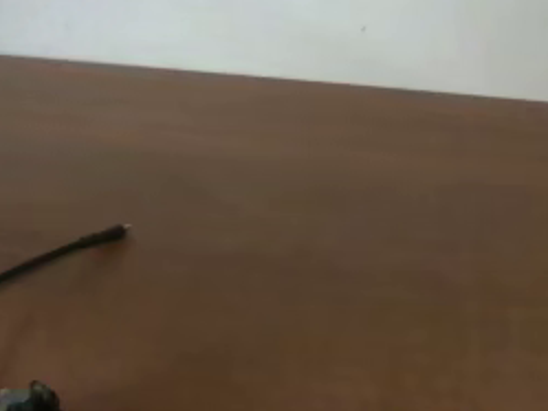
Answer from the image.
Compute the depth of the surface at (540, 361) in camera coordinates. 0.334 m
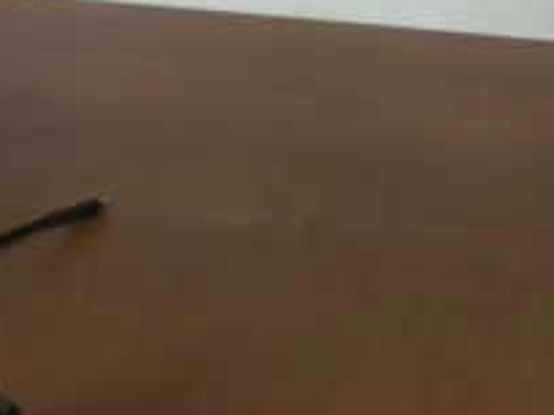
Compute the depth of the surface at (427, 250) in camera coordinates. 0.405 m
